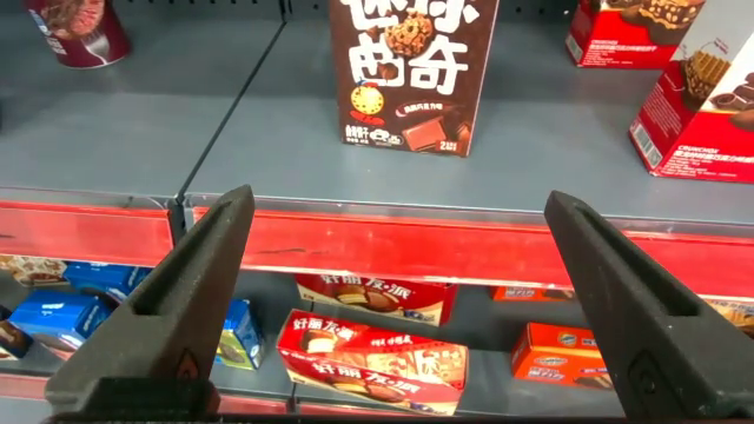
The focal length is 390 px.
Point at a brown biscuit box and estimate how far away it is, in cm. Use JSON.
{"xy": [409, 42], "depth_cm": 22.2}
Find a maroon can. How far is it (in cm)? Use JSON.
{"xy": [77, 22], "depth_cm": 34.2}
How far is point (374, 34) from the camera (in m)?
0.225
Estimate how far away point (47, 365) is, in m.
0.564
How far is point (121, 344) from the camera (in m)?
0.068
